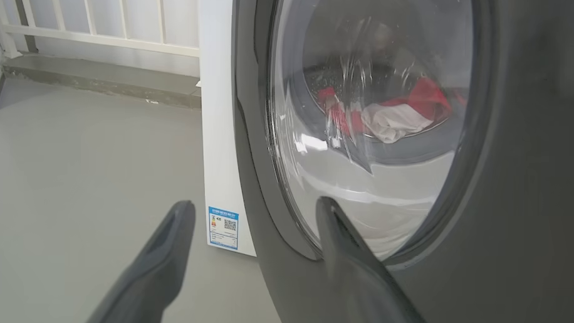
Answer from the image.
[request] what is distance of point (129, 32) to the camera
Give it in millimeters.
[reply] It's about 1182 mm away.
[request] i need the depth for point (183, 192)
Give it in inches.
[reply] Point (183, 192) sits about 32.9 in away.
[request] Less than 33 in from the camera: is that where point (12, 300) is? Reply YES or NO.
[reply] YES
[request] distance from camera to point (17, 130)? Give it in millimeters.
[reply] The depth is 1004 mm.
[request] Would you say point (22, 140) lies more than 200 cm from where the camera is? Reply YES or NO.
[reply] NO
